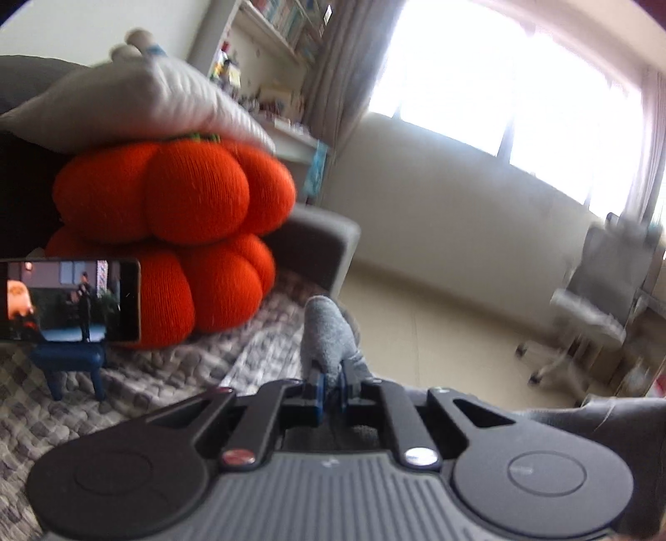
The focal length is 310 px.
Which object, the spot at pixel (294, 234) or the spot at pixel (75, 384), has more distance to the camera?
The spot at pixel (294, 234).
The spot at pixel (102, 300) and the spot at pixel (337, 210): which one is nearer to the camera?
The spot at pixel (102, 300).
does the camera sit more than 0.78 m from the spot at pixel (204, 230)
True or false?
False.
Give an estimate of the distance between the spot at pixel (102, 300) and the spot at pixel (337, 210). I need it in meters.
1.917 m.
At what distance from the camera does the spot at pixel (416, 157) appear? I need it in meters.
1.834 m.
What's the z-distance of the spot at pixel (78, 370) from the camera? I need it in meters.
0.204 m.
